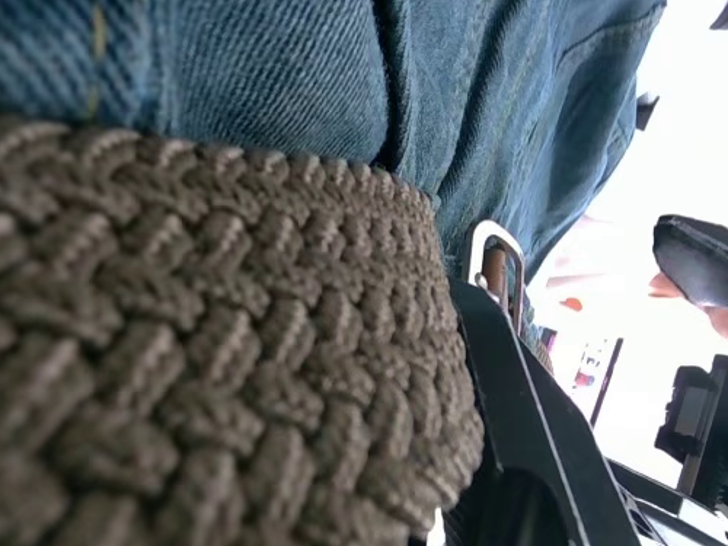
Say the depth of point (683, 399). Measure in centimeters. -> 21.1 centimeters
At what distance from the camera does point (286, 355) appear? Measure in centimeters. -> 5.3 centimeters
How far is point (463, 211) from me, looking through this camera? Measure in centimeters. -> 12.9 centimeters
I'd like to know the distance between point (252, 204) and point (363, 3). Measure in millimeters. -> 33 millimeters
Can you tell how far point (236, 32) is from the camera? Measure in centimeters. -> 6.3 centimeters
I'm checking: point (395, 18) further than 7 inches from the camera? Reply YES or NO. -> NO
